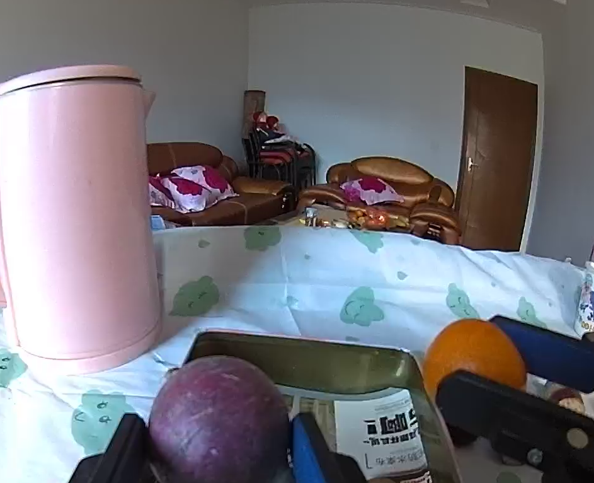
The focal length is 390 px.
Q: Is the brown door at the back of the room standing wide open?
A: No, the brown door looks closed.
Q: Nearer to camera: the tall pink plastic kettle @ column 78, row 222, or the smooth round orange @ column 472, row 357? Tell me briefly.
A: The smooth round orange, I think.
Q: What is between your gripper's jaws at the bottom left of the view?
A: A round purple fruit.
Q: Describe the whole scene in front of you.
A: A table with a white cloth patterned in green holds a tall pink kettle, an open metal container with printed paper in it, and some round fruit, with dark gripper parts in the foreground. Behind the table is a living room with brown leather sofas, pink and white cushions, stacked chairs and a brown door.
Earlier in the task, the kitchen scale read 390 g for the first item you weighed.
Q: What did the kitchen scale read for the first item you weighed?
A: The scale read 390 g for the first item.
